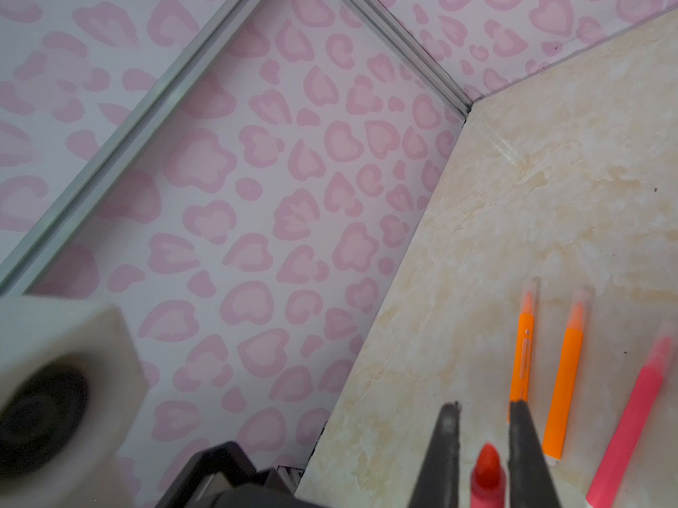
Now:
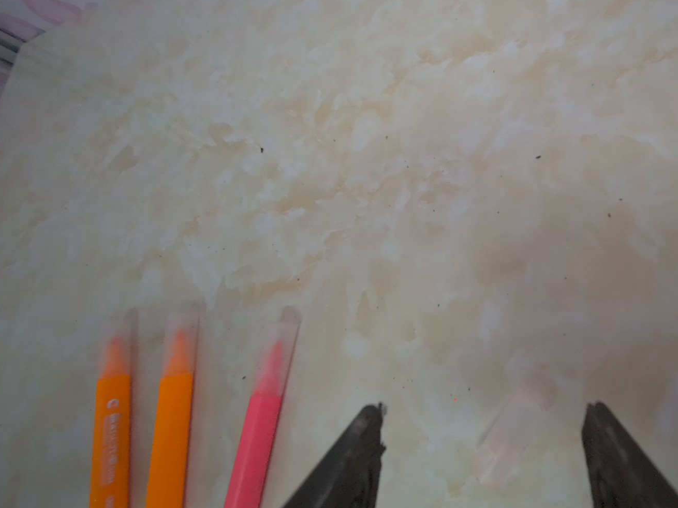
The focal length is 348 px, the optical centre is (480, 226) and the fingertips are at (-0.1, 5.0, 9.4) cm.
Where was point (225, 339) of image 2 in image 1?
[610, 319]
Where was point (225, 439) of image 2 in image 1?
[605, 389]
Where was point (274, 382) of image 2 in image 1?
[659, 366]
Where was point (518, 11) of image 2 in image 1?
out of view
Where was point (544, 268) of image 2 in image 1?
out of view
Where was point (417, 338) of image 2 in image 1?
out of view
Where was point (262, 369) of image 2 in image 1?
[649, 353]
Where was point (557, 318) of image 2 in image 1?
out of view
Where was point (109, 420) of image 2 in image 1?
[525, 341]
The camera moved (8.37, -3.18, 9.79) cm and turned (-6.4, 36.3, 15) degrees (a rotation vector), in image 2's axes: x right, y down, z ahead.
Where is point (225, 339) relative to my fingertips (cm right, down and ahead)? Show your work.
Same point in image 1: (610, 319)
Lens distortion: small
Corrected for the turn = (610, 319) rotated by (6.4, -36.3, -15) degrees = (397, 269)
Shift in x = 397 − 225 = 172 px
Pixels from centre = 397 − 480 = -83 px
Depth = (focal length × move right − pixels from centre × move ahead) ÷ shift = (348 × 8.37 − (-83) × 9.79) ÷ 172 = (2912.76 − (-812.57)) ÷ 172 = 3725.33 ÷ 172 = 21.7 cm
Right of the camera ≈ -16.0 cm
Down from the camera ≈ 6.6 cm
From the fingertips = (right, down, depth) − fingertips = (-16.0, 6.6, 21.7) − (-0.1, 5.0, 9.4) = (-15.9, 1.6, 12.3) cm
If I closed now, would that point be between the fingertips? no
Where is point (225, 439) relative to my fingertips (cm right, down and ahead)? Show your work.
Same point in image 1: (605, 389)
Lens distortion: small
Corrected for the turn = (605, 389) rotated by (6.4, -36.3, -15) degrees = (409, 331)
Shift in x = 409 − 225 = 184 px
Pixels from centre = 409 − 480 = -71 px
Depth = (focal length × move right − pixels from centre × move ahead) ÷ shift = (348 × 8.37 − (-71) × 9.79) ÷ 184 = (2912.76 − (-695.09)) ÷ 184 = 3607.85 ÷ 184 = 19.6 cm
Right of the camera ≈ -14.4 cm
Down from the camera ≈ 11.3 cm
From the fingertips = (right, down, depth) − fingertips = (-14.4, 11.3, 19.6) − (-0.1, 5.0, 9.4) = (-14.3, 6.3, 10.2) cm
If I closed now, would that point be between the fingertips? no
